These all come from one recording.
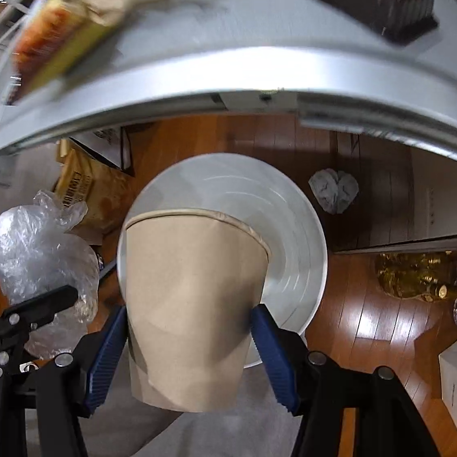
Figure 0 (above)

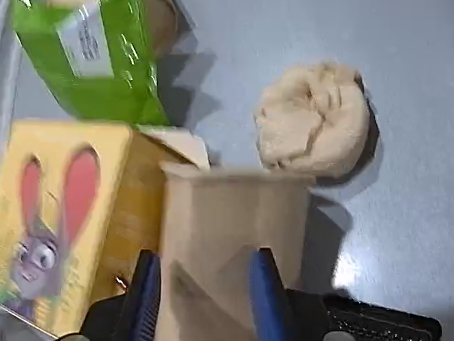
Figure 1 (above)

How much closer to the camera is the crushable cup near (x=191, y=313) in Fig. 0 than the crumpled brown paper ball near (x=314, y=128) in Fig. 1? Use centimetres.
6.8

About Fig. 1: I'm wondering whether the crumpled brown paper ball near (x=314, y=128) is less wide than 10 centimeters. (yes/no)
Yes.

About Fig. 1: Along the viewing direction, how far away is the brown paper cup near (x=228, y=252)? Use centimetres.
13.8

